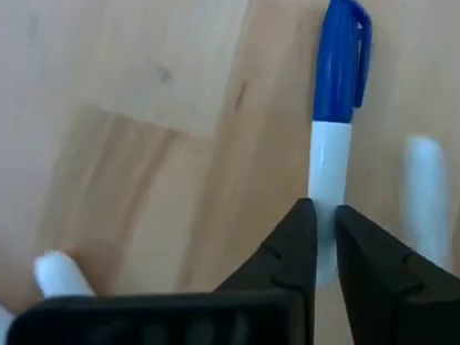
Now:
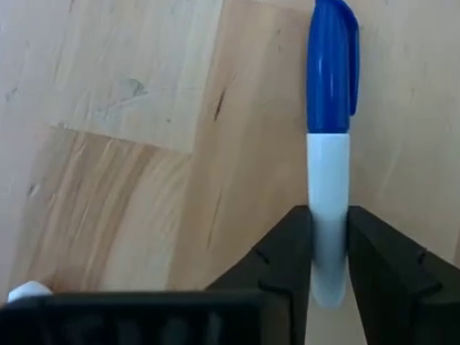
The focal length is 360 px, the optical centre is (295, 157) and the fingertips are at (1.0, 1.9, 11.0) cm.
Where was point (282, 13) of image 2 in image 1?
[304, 13]
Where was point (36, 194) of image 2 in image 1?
[64, 169]
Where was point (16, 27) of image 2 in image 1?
[53, 13]
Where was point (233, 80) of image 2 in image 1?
[254, 72]
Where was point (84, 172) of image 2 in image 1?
[111, 151]
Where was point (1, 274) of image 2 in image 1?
[26, 240]
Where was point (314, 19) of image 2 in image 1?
[327, 15]
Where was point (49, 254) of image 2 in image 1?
[73, 226]
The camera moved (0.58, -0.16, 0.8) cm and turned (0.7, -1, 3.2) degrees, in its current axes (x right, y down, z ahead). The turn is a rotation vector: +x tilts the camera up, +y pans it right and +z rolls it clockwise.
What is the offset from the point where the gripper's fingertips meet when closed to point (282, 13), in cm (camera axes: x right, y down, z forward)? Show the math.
Same point in image 1: (304, 13)
Lens distortion: small
Without the rotation = (304, 13) rotated by (-0.7, 1, -3.2) degrees = (302, 18)
Shift in x = 302 − 282 = 20 px
Pixels from centre = 302 − 295 = 7 px
Depth = (focal length × move right − pixels from centre × move ahead) / shift = (360 × 0.58 − 7 × 0.8) / 20 = (208.8 − 5.6) / 20 = 203.2 / 20 = 10.2 cm
Right of the camera = (x − centre x) × depth / focal length = (282 − 295) × 10.2 / 360 = -0.4 cm
Down from the camera = (y − centre y) × depth / focal length = (13 − 157) × 10.2 / 360 = -4.1 cm
Offset = (right, down, depth) − fingertips = (-0.4, -4.1, 10.2) − (1.0, 1.9, 11.0) = (-1.4, -6.0, -0.8) cm
Between the fingers? no
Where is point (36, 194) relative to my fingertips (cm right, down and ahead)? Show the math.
Same point in image 1: (64, 169)
Lens distortion: small
Without the rotation = (64, 169) rotated by (-0.7, 1, -3.2) degrees = (74, 186)
Shift in x = 74 − 36 = 38 px
Pixels from centre = 74 − 295 = -221 px
Depth = (focal length × move right − pixels from centre × move ahead) / shift = (360 × 0.58 − (-221) × 0.8) / 38 = (208.8 − (-176.8)) / 38 = 385.6 / 38 = 10.1 cm
Right of the camera ≈ -7.4 cm
Down from the camera ≈ 1.1 cm
Offset = (right, down, depth) − fingertips = (-7.4, 1.1, 10.1) − (1.0, 1.9, 11.0) = (-8.4, -0.8, -0.9) cm
Between the fingers? no
